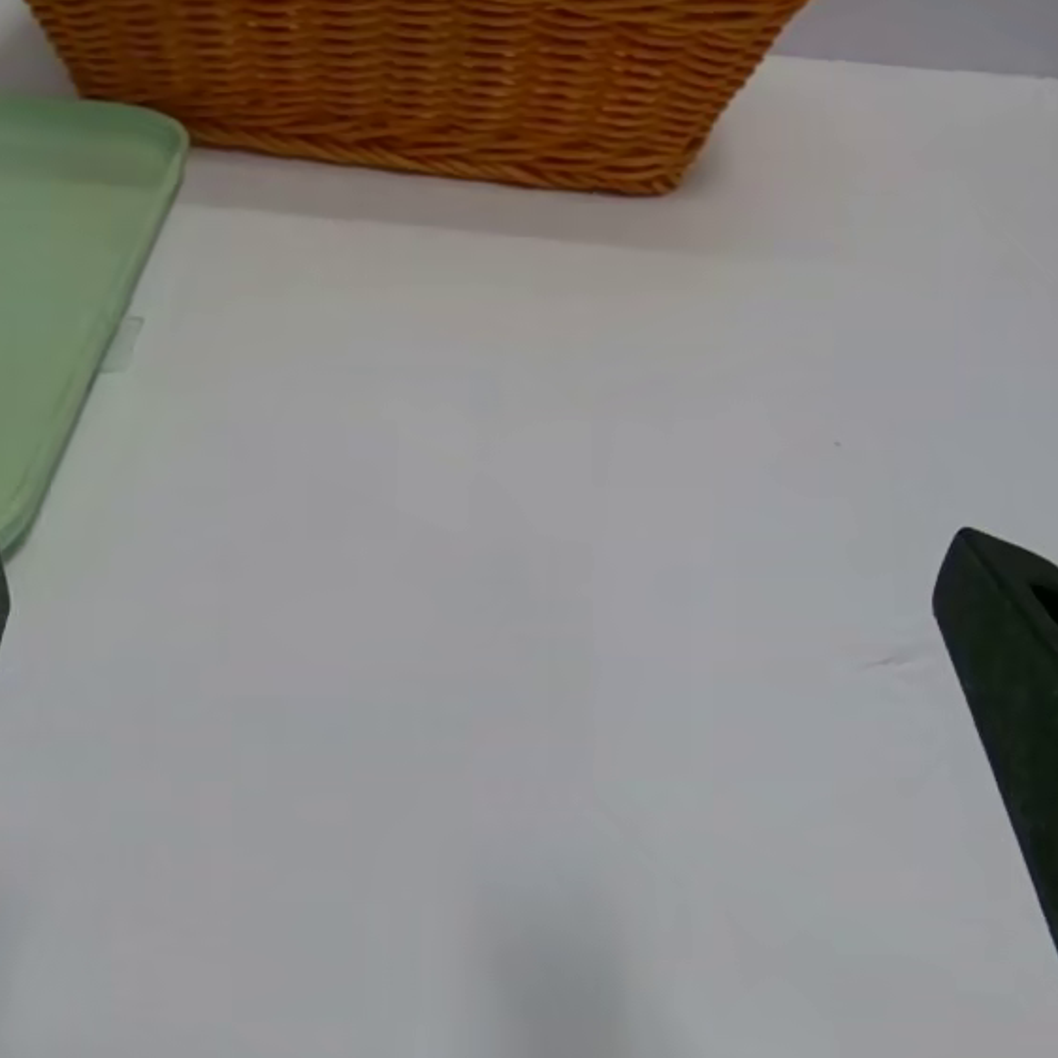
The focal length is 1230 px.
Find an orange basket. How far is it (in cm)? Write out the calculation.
Position in the image: (531, 63)
Opposite edges: (66, 65), (755, 65)
Size in pixels = 755 - 66 = 689 px
Physical size: about 24.0 cm
Distance from the camera = focal length * physical size / size in pixels = 1230 * 24.0 / 689 = 42.8 cm
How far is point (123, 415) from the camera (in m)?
0.33
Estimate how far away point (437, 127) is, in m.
0.43
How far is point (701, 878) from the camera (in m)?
0.23
